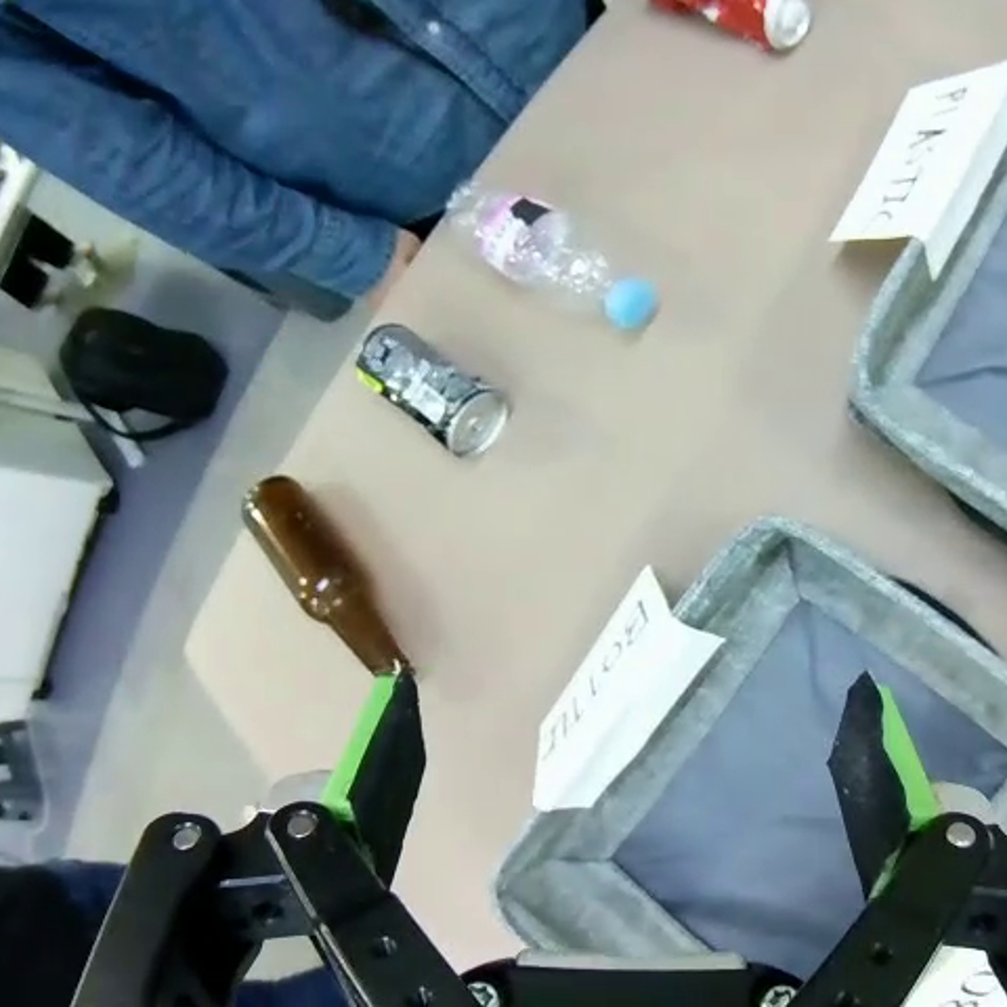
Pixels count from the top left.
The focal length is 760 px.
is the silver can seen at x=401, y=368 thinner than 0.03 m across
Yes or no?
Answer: No.
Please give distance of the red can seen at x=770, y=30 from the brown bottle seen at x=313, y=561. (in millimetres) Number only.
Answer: 509
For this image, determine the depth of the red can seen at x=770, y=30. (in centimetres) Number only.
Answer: 44.1
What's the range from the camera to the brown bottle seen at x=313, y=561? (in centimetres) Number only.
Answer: 53.3
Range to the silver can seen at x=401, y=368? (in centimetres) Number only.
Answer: 50.8
